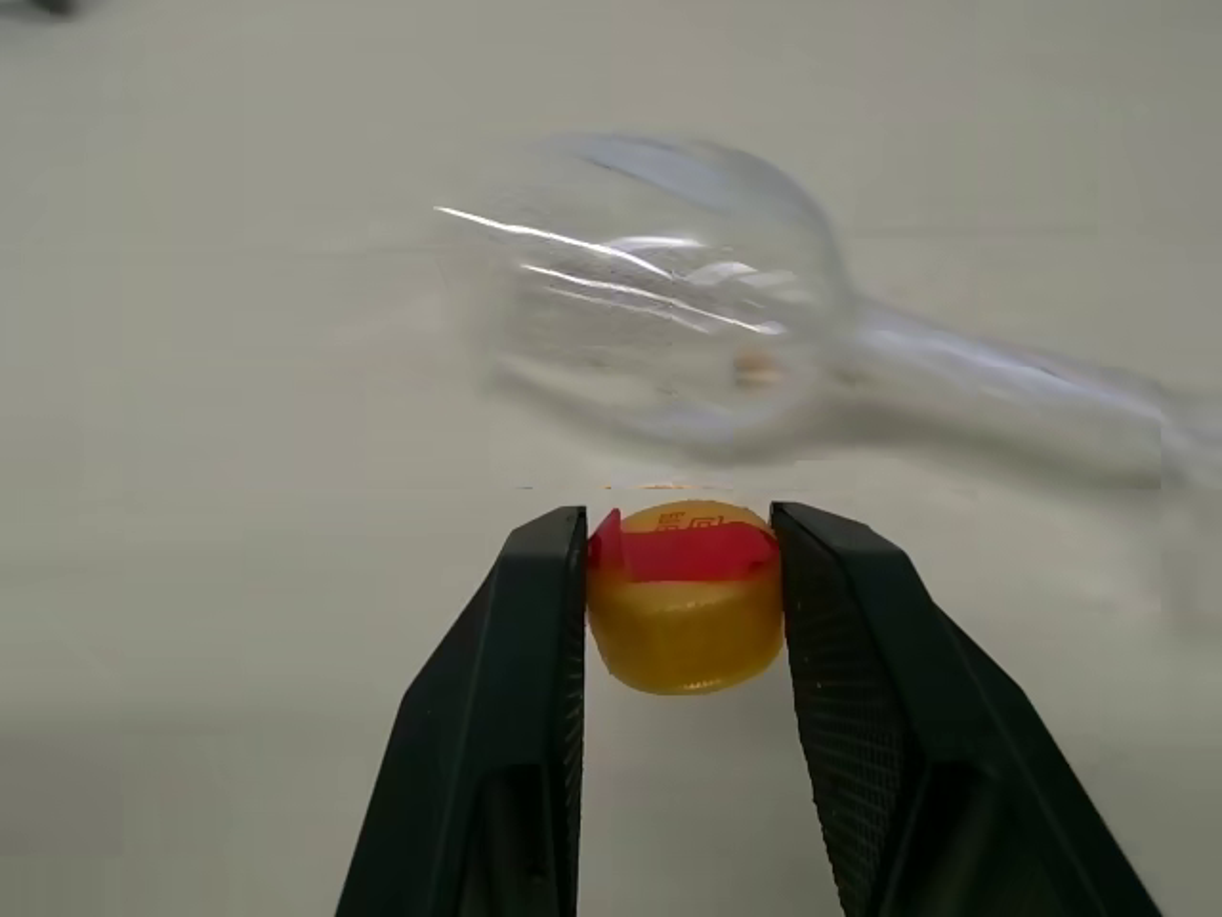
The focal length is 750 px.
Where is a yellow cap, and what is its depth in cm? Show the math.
Location: (684, 621)
Endpoints: (680, 501), (688, 694)
Size in pixels = √((688 − 680)² + (694 − 501)²) = 193 px
True size ≈ 2.4 cm
Depth = focal length × true size / size in pixels = 750 × 2.4 / 193 = 9.3 cm
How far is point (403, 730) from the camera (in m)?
0.06
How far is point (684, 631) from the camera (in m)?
0.09
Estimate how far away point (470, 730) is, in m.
0.06
